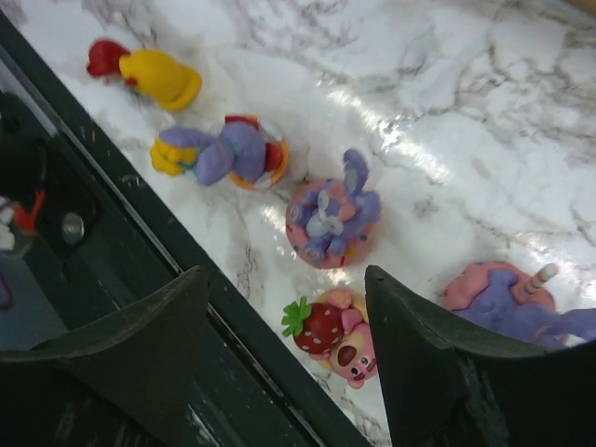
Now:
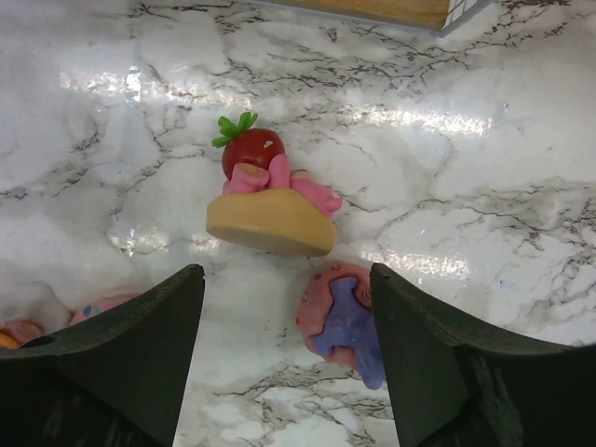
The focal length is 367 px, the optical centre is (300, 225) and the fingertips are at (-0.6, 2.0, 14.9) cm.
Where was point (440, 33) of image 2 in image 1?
out of view
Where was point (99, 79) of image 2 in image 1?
[449, 35]
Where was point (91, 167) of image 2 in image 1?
[399, 87]
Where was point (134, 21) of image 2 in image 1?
[503, 9]
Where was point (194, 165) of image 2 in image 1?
[470, 125]
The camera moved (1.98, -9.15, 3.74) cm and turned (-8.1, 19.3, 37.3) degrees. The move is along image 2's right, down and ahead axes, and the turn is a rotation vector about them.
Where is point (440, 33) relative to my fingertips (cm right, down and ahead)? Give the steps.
In image 1: out of view, so can't triangulate
Depth ≈ 18.2 cm
Right of the camera ≈ 7.1 cm
Down from the camera ≈ -9.7 cm
From the fingertips = (right, down, depth) − fingertips = (7.1, -9.7, 18.2) − (-0.6, 2.0, 14.9) = (7.7, -11.7, 3.3) cm
If I closed now, would that point be between the fingertips? no
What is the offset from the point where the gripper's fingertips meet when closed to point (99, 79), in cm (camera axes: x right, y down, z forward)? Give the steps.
In image 1: (449, 35)
Lens distortion: small
Corrected for the turn = (449, 35) rotated by (8.1, -19.3, -37.3) degrees = (163, -46)
Disparity in y = -46 − 79 = -125 px
Pixels from centre = -46 − 225 = -271 px
Depth = (focal length × move down − pixels from centre × move ahead) / disparity = (367 × (-9.15) − (-271) × 3.74) / (-125) = (-3358.05 − (-1013.54)) / (-125) = -2344.51 / (-125) = 18.8 cm
Right of the camera ≈ -10.5 cm
Down from the camera ≈ -7.6 cm
From the fingertips = (right, down, depth) − fingertips = (-10.5, -7.6, 18.8) − (-0.6, 2.0, 14.9) = (-9.9, -9.6, 3.9) cm
If I closed now, would that point be between the fingertips? no
